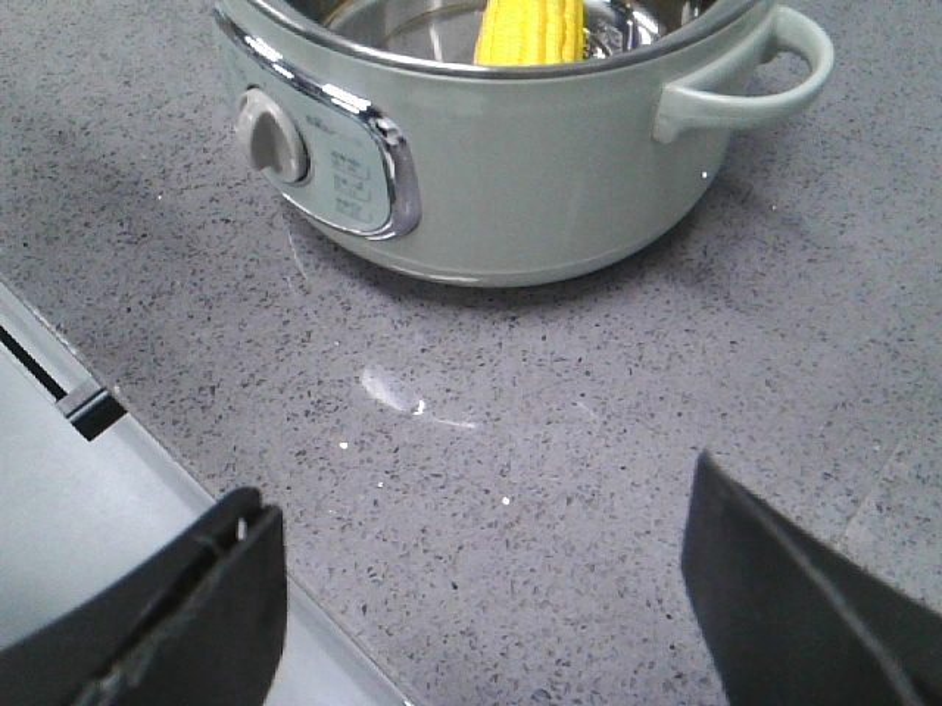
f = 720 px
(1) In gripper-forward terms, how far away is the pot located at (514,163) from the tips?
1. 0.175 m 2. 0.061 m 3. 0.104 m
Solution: 1
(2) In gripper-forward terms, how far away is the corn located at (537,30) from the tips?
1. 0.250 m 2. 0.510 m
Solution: 1
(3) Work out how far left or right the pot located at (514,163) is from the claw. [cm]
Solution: Right 1.3 cm.
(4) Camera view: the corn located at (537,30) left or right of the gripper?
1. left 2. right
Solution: 2
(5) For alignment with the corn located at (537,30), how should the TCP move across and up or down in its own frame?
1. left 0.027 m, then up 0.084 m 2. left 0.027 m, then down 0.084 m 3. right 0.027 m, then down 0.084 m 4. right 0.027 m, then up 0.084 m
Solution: 4
